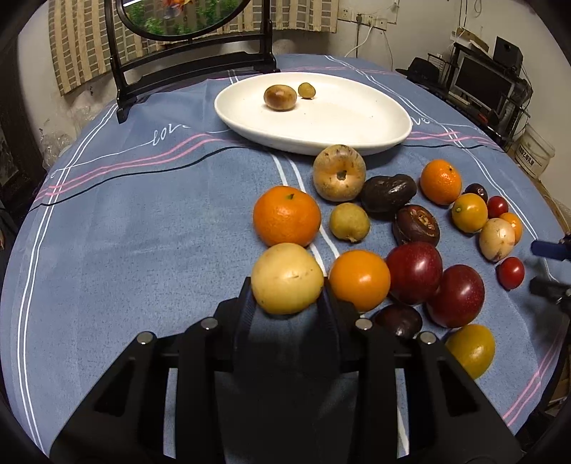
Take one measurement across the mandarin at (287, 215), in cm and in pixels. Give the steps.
True size ~ 4.3 cm
Opposite edges: (252, 215), (321, 216)
Size in pixels = sqrt((321 - 252)**2 + (216 - 215)**2) = 69 px
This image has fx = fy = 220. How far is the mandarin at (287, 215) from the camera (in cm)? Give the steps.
Depth = focal length * true size / size in pixels = 220 * 4.3 / 69 = 13.7 cm
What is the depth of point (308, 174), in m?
0.190
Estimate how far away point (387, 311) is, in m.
0.106
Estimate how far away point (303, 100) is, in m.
0.295
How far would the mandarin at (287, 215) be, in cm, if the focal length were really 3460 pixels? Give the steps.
Depth = focal length * true size / size in pixels = 3460 * 4.3 / 69 = 215.6 cm
